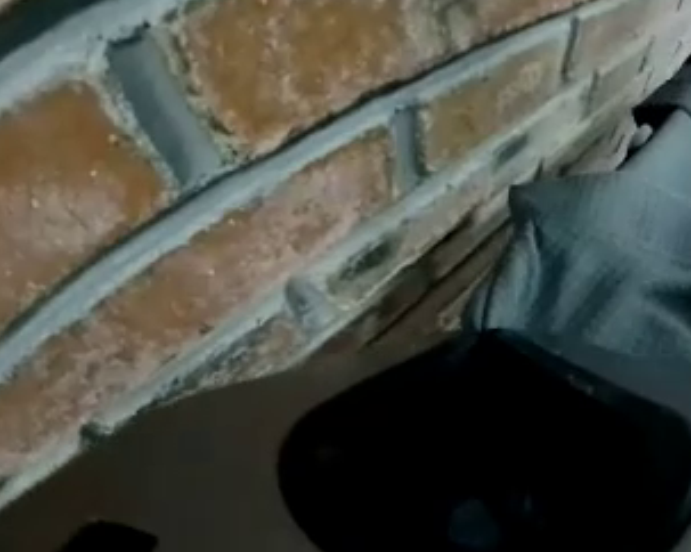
What's the difference between how far the point at [445, 277] is and how far the point at [281, 172] is from the camera (inches)?
5.8
What's the camera's distance to the point at [468, 44] (inches)?
4.0
The point at [281, 172] to the point at [169, 274], how far (inches)?
1.9
distance camera the point at [169, 274]
In inches, please.
4.6
